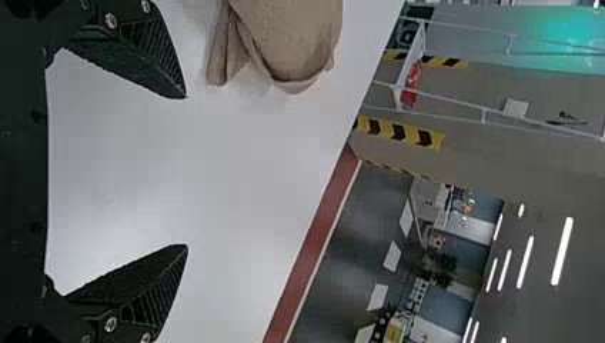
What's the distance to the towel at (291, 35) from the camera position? 31.7 centimeters.
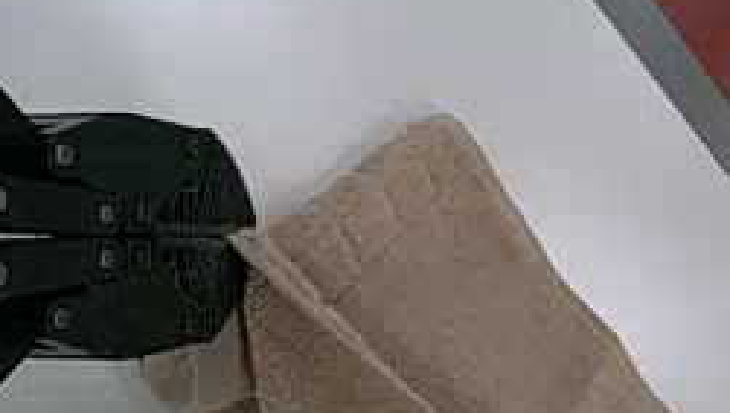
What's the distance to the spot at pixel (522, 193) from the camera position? 37.4 centimeters.
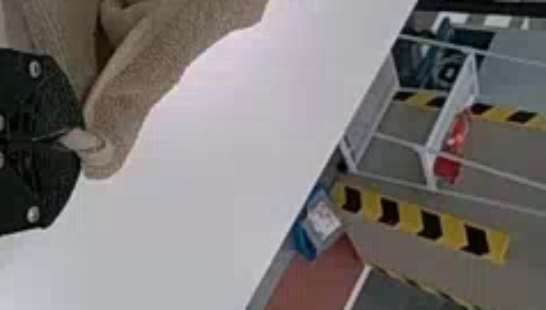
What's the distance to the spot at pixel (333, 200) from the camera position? 242.6 centimeters.
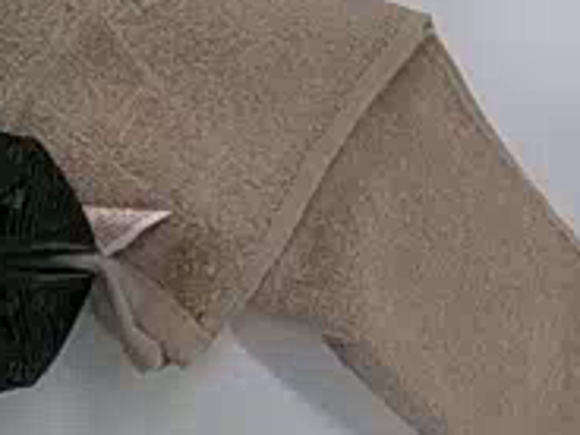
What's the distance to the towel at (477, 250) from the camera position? 30.7 centimeters.
